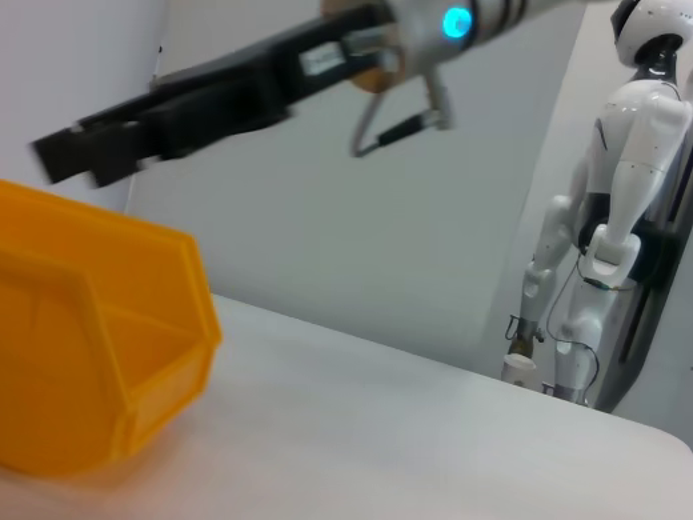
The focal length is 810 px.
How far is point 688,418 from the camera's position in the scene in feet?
6.725

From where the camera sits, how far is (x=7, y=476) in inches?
16.57

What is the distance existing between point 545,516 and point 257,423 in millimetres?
199

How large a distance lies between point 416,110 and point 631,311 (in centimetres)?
135.8

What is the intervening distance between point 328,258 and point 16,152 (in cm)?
33.3

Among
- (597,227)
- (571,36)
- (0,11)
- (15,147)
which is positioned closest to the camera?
(0,11)

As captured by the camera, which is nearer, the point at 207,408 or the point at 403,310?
the point at 207,408

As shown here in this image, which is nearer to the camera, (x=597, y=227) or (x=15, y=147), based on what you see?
(x=15, y=147)

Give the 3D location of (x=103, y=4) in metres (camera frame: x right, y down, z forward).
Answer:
(-0.214, -0.225, 0.708)

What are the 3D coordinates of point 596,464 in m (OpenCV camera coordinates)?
(0.196, 0.161, 0.656)

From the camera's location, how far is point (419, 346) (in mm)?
850

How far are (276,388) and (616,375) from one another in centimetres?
157.3

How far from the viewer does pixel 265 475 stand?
49.4 centimetres

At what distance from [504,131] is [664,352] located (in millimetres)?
1403

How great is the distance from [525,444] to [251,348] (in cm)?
24.1

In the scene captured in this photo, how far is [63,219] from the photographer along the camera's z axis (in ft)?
1.718

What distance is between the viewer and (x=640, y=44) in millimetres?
2095

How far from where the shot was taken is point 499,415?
2.330ft

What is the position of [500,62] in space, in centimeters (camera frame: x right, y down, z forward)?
(15.0, -19.3, 79.9)

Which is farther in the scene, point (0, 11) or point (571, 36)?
point (571, 36)

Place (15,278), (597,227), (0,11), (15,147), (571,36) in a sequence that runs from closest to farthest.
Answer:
(15,278) → (0,11) → (15,147) → (571,36) → (597,227)

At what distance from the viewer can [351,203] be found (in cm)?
83.9

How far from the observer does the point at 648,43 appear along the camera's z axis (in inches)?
82.34
